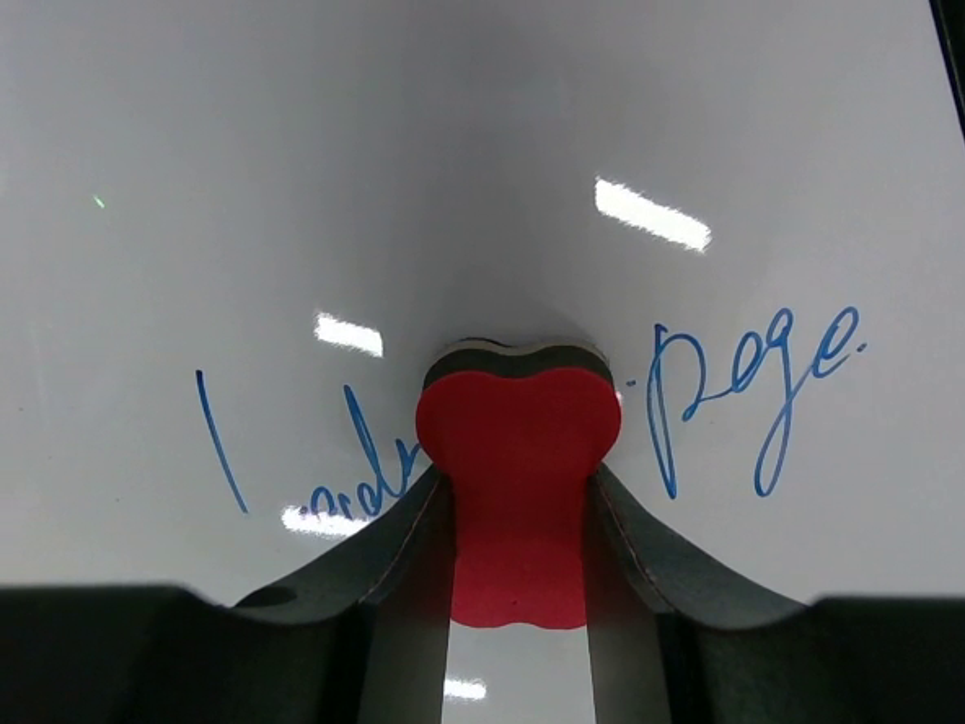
The Euclidean distance from the gripper fingertips to the red eraser at (517,491) is 0.02 metres.
